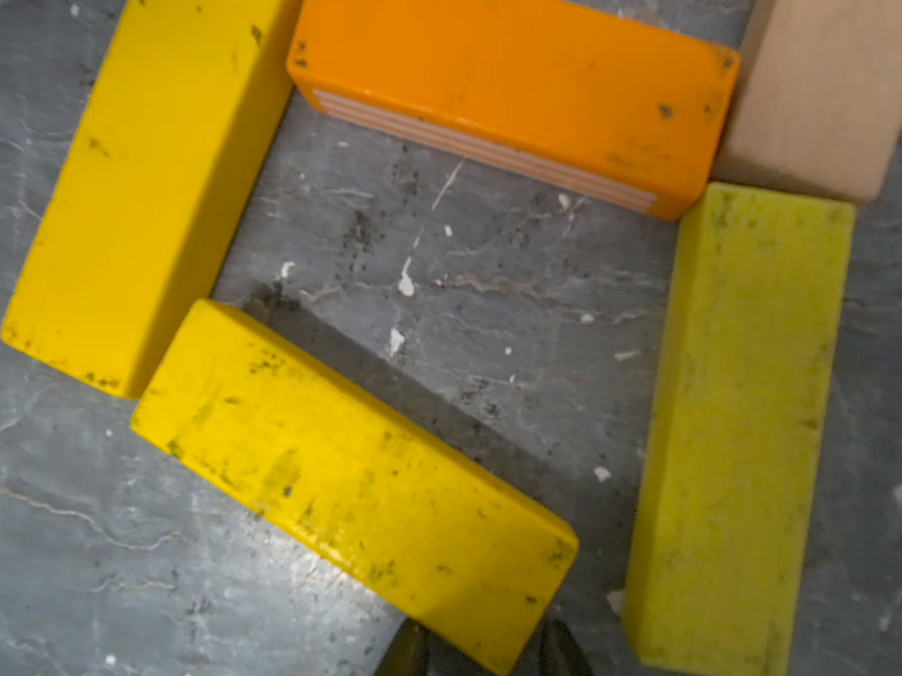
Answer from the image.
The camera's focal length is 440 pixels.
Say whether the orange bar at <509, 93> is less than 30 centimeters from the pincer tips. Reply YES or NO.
YES
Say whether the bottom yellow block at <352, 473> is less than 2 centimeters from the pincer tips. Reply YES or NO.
NO
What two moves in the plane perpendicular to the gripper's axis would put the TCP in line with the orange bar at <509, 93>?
0.3 centimeters right; 9.8 centimeters up
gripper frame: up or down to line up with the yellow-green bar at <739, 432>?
up
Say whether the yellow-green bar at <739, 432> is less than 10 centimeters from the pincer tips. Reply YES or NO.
YES
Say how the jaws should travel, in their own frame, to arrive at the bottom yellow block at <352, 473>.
2.7 centimeters left; 3.7 centimeters up; 0.6 centimeters forward
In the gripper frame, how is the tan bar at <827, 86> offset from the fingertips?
6.5 centimeters right; 9.9 centimeters up; 3.8 centimeters forward
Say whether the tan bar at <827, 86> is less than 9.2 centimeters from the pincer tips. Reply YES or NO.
NO
